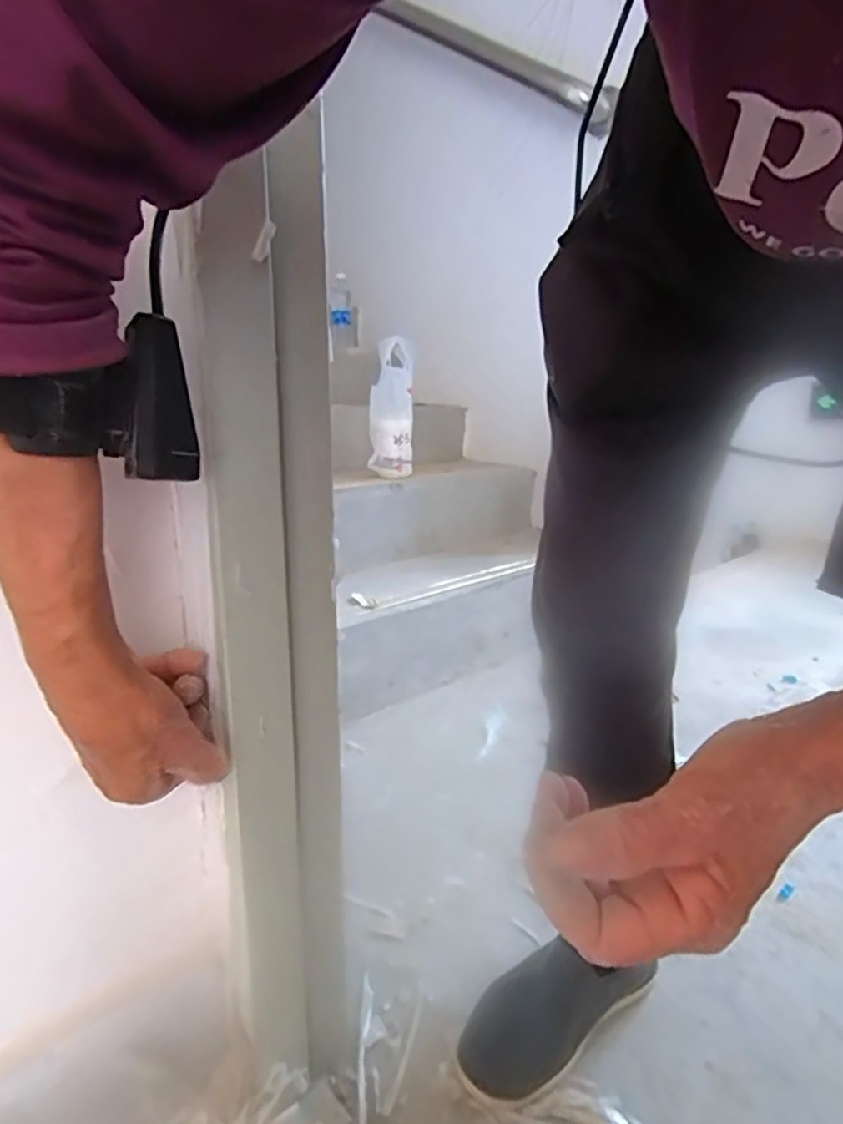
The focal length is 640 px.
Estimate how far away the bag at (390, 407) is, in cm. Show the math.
Edges: (392, 336), (390, 479)
Actual span ≈ 31.7 cm
Span in pixels = √((392 − 390)² + (479 − 336)²) = 143 px
Depth = focal length × actual span / span in pixels = 640 × 31.7 / 143 = 141.9 cm
